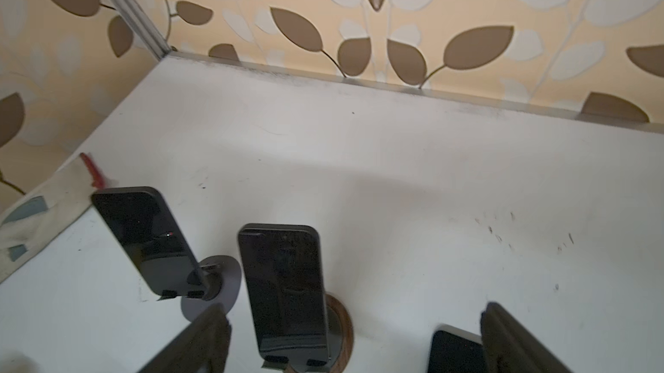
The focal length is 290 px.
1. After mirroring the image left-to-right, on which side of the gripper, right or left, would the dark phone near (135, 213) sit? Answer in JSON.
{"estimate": "right"}
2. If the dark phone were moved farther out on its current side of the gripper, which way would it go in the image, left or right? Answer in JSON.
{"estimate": "left"}
